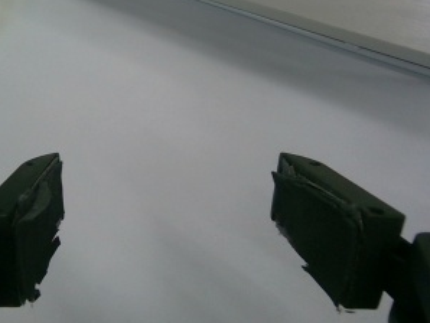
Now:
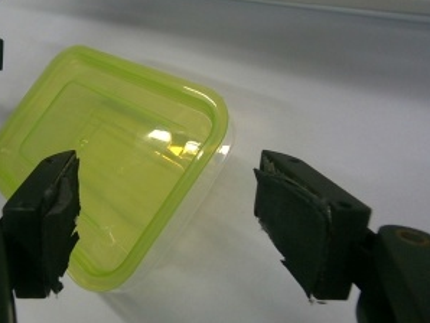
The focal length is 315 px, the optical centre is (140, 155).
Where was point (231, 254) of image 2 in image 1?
[154, 191]
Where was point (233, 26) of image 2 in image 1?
[180, 17]
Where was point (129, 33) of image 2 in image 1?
[90, 7]
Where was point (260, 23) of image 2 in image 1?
[202, 18]
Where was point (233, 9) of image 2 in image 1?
[182, 3]
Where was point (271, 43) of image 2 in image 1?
[208, 35]
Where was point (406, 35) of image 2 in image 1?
[300, 45]
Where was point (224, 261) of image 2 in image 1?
[147, 196]
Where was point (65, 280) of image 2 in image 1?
hidden
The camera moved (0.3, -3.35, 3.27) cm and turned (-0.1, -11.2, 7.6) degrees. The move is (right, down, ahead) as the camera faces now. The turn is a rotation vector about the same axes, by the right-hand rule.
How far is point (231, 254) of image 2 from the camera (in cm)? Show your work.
Same point in image 1: (154, 191)
Lens distortion: small
Corrected for the turn = (154, 191) rotated by (0.1, 11.2, -7.6) degrees = (222, 185)
Shift in y = 185 - 254 = -69 px
Pixels from centre = 185 - 155 = 30 px
Depth = (focal length * move down - pixels from centre * move ahead) / shift = (315 * (-3.35) - 30 * 3.27) / (-69) = (-1055.25 - 98.1) / (-69) = -1153.35 / (-69) = 16.7 cm
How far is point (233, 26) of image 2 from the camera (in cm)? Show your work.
Same point in image 1: (180, 17)
Lens distortion: small
Corrected for the turn = (180, 17) rotated by (0.1, 11.2, -7.6) degrees = (225, 2)
Shift in y = 2 - 26 = -24 px
Pixels from centre = 2 - 155 = -153 px
Depth = (focal length * move down - pixels from centre * move ahead) / shift = (315 * (-3.35) - (-153) * 3.27) / (-24) = (-1055.25 - (-500.31)) / (-24) = -554.94 / (-24) = 23.1 cm
